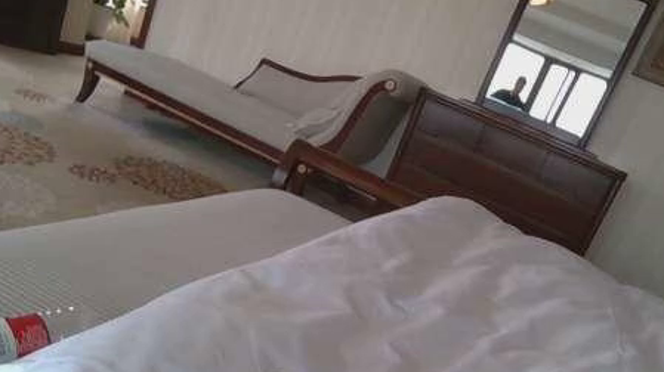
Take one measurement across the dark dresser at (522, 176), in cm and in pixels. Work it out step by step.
True size ≈ 110.4 cm
Endpoints: (405, 133), (607, 208)
Size in the image = sqrt((607 - 405)^2 + (208 - 133)^2) = 215 px
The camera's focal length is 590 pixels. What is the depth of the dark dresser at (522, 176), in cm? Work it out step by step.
Distance = focal length * true size / size in the image = 590 * 110.4 / 215 = 303.0 cm
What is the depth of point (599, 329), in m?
0.968
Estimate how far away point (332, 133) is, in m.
2.987
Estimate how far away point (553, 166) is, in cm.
293.4
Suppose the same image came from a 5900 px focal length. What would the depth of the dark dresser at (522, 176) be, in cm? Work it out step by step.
Distance = focal length * true size / size in the image = 5900 * 110.4 / 215 = 3029.6 cm
